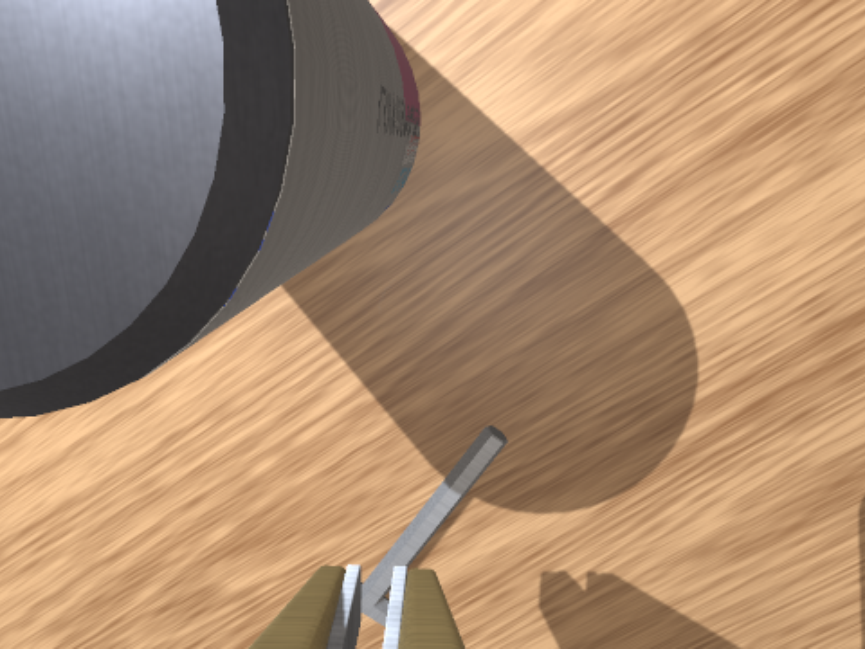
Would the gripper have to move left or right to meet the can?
left
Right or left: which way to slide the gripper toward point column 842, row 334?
right
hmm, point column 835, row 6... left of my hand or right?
right
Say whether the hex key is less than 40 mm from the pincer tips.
no
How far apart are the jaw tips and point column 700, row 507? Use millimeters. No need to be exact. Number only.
120
